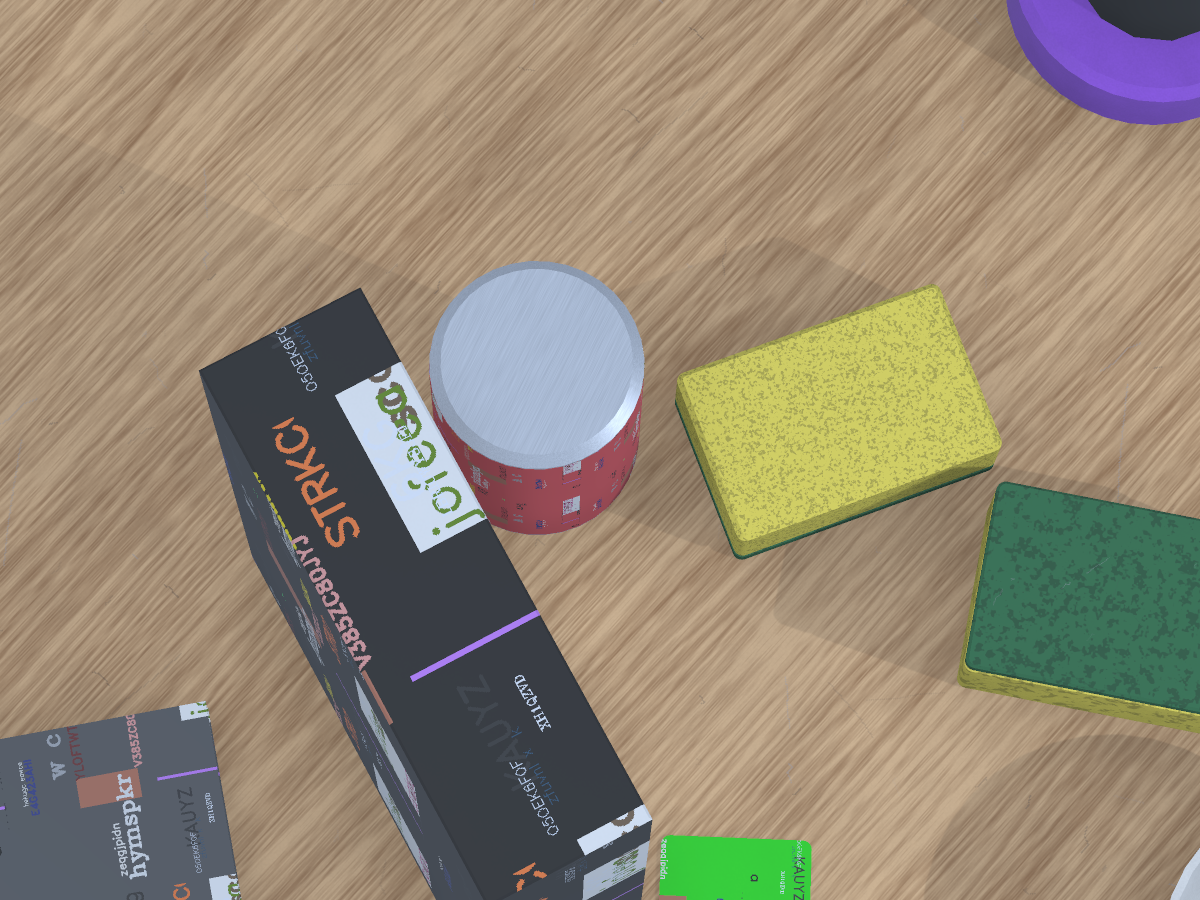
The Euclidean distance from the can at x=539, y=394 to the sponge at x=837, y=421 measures 0.13m.
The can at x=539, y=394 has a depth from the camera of 1.56m.
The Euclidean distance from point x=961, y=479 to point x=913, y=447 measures 0.04m.
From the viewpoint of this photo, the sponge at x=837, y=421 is 1.64m away.
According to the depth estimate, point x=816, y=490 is 1.63m from the camera.
